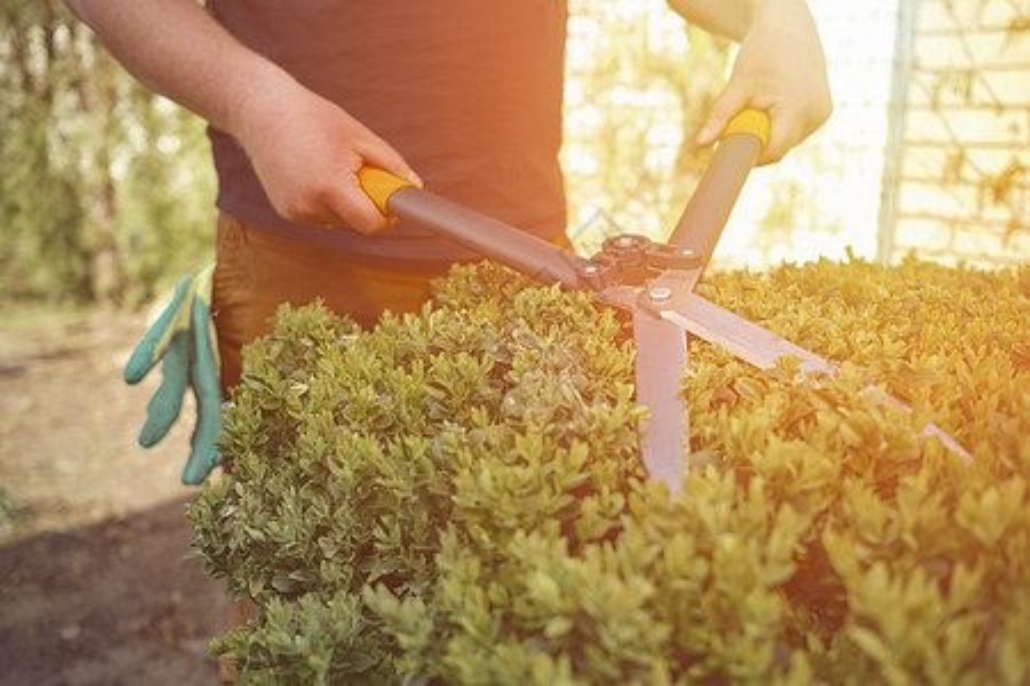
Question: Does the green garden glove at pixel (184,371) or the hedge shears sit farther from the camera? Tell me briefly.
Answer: The green garden glove, by depth.

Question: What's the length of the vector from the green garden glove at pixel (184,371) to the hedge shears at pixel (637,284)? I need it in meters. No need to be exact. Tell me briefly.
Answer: About 0.47 meters.

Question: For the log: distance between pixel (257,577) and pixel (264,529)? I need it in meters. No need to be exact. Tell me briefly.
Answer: 0.03 meters

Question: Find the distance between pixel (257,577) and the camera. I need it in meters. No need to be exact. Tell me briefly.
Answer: Around 0.75 meters.

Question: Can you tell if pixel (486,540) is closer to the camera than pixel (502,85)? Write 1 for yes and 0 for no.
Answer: 1

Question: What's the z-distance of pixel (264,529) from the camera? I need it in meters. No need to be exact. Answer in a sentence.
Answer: Pixel (264,529) sits about 0.74 meters away.

